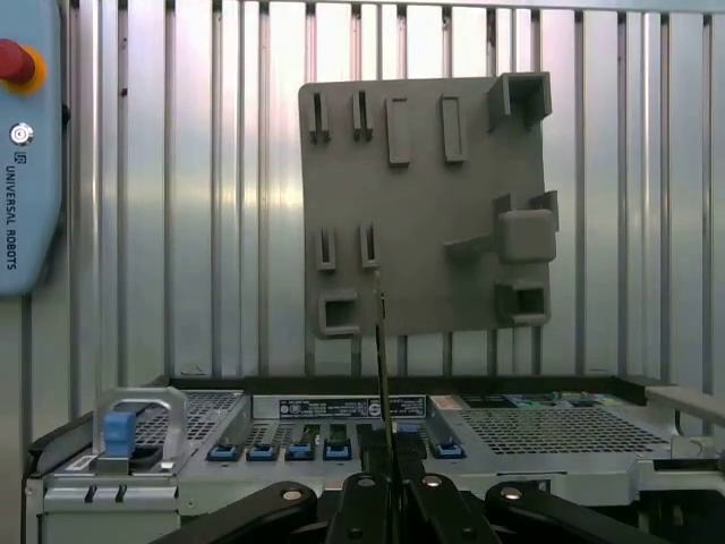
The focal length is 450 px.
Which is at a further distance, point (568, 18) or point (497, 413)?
point (568, 18)

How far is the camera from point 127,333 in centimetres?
37.7

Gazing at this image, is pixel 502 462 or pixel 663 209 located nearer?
pixel 502 462

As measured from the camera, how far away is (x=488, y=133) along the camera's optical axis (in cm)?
38.4

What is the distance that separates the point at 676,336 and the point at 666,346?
0.01m

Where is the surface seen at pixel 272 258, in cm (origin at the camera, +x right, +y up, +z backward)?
(-7.5, 1.7, -38.3)

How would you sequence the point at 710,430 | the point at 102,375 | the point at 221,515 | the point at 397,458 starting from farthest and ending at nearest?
the point at 102,375 > the point at 710,430 > the point at 397,458 > the point at 221,515

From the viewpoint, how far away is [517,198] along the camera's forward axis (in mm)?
385

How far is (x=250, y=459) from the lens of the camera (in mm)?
235

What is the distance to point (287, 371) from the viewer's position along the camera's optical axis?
38.3 cm

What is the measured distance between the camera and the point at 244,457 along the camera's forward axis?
24.0 cm

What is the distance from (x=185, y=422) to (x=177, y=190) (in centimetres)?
21.2

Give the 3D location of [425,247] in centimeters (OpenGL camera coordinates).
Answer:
(5.5, 2.6, -38.2)

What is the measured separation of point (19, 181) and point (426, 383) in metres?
0.36

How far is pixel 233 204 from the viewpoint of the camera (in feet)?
1.25

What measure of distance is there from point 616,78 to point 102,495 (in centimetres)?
49.0

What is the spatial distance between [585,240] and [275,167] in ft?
0.91

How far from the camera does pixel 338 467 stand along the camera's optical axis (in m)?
0.23

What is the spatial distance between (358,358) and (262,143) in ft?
0.66

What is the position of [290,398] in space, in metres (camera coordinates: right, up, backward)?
(-0.057, -0.098, -0.367)

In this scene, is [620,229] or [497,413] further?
[620,229]

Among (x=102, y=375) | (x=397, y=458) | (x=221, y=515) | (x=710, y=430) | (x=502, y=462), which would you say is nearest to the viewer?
(x=221, y=515)

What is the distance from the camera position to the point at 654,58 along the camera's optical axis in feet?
1.31
